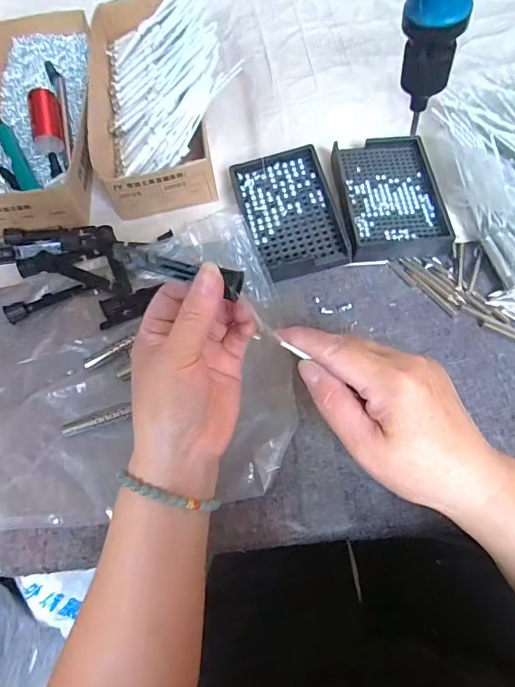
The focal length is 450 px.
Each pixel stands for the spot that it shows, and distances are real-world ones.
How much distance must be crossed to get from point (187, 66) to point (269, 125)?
104mm

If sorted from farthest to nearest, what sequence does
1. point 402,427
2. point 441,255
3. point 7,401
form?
point 441,255, point 7,401, point 402,427

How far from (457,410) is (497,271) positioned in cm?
21.0

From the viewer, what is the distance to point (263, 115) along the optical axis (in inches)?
20.44

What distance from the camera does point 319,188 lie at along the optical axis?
44.1cm

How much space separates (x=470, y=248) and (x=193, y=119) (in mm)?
296

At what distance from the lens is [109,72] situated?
0.558m

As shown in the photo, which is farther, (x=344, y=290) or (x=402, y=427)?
(x=344, y=290)

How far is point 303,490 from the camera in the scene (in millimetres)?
336

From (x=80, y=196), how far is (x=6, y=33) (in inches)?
11.45

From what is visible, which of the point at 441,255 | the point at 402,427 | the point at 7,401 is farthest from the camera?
the point at 441,255

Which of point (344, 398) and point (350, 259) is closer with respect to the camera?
point (344, 398)

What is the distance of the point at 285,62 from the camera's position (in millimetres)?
554

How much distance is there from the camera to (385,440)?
22.8 cm

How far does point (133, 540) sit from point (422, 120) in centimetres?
46.9

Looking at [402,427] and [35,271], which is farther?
[35,271]

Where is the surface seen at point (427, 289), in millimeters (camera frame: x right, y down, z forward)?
(153, -48, 405)

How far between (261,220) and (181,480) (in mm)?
273

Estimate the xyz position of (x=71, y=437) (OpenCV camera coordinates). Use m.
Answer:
(-0.151, 0.076, 0.366)

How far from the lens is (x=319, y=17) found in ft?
1.936

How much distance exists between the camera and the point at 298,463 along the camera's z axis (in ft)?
1.130

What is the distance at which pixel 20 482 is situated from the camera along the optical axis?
34.7cm

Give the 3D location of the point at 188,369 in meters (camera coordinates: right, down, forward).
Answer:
(-0.038, 0.014, 0.248)
